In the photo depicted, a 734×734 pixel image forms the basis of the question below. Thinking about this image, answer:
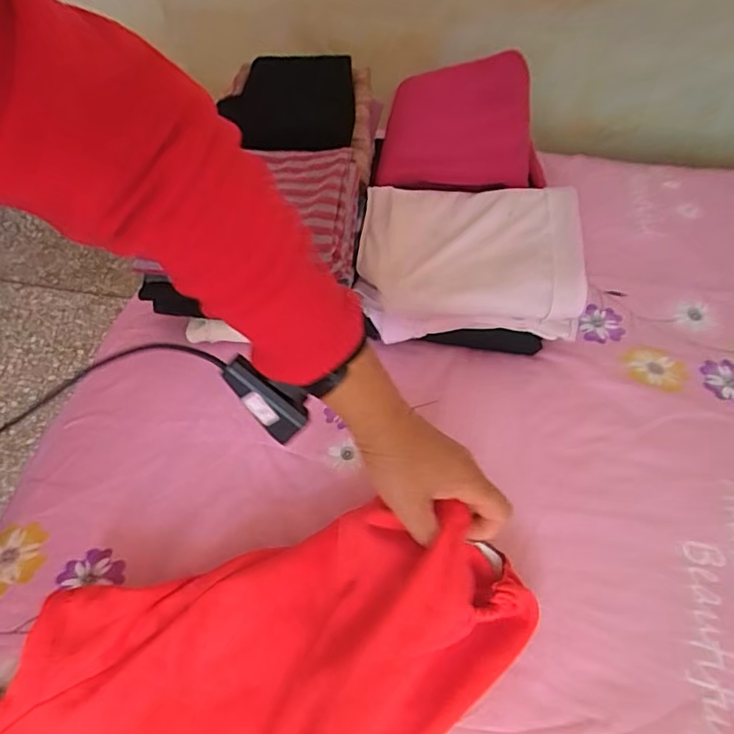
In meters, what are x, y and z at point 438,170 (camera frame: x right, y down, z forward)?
(0.088, -0.240, 0.666)

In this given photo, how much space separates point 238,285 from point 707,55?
3.455ft

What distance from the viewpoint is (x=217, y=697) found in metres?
0.42

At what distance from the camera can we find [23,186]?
0.24 meters

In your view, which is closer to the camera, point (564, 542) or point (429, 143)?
point (564, 542)

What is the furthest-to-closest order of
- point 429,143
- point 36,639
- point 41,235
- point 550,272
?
point 41,235
point 429,143
point 550,272
point 36,639

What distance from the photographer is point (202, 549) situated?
506 millimetres

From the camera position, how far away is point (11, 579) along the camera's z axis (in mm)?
484

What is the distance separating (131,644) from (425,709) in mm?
235

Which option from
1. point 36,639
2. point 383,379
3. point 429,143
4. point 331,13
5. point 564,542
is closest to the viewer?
point 383,379

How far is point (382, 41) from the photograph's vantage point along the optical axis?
1.06 meters

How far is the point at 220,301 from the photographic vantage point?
32.5 centimetres

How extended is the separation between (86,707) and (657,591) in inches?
18.68

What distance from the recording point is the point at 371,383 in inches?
14.30

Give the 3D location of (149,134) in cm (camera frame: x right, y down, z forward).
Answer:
(-10.4, -11.1, 26.1)

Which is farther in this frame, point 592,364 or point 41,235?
point 41,235

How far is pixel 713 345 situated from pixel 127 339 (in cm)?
69.1

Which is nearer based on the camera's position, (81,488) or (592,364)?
(81,488)

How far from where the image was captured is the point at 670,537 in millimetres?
508

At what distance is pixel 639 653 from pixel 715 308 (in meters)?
0.43

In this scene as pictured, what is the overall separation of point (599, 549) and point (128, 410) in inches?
19.53

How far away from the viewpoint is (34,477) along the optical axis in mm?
552

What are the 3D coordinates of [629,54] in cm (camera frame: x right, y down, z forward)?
(47.8, -56.9, 99.1)
